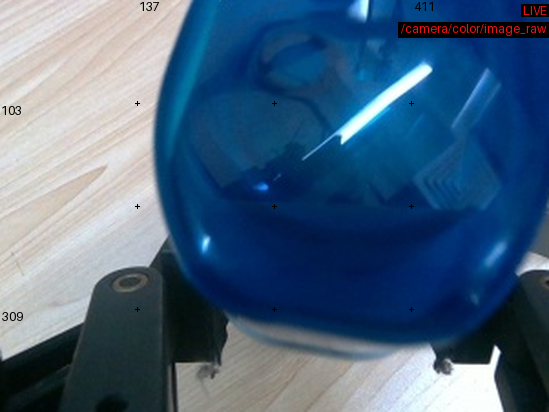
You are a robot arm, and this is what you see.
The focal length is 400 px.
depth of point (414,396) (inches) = 7
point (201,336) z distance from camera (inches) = 3
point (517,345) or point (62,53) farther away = point (62,53)
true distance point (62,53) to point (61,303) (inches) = 6
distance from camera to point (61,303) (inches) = 8
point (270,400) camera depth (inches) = 7
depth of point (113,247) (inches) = 8
